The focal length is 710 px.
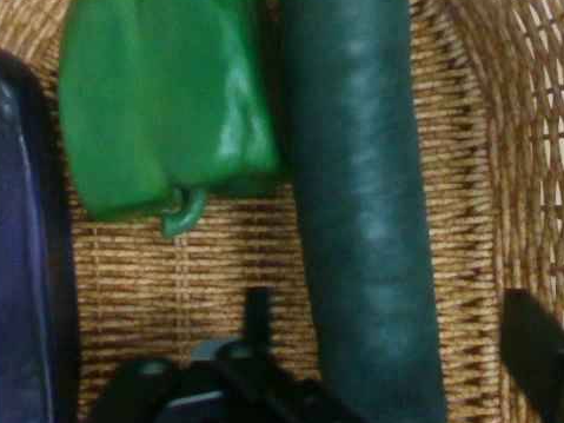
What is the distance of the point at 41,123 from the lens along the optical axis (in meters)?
0.242

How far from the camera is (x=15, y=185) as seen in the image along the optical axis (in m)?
0.236

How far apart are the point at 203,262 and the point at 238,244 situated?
0.015 metres

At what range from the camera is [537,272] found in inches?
10.11

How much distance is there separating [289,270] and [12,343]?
3.92 inches

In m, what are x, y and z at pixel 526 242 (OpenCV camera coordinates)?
(0.087, 0.011, 0.258)

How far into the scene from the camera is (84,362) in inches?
10.89

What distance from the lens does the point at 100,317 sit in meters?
0.277

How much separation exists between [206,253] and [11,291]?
0.071 metres

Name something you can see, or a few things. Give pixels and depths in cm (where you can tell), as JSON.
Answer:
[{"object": "wicker basket", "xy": [502, 86]}, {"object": "green bell pepper", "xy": [166, 86]}, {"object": "dark purple eggplant", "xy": [2, 260], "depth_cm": 23.8}, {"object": "long dark green cucumber", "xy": [360, 144]}]

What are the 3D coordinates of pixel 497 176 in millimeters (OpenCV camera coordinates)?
(78, -13, 261)

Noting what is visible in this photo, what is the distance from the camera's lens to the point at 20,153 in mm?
235

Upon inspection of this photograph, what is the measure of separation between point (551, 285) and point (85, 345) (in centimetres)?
17.4

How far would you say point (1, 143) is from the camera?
23.6 centimetres

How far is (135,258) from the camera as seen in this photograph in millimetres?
275
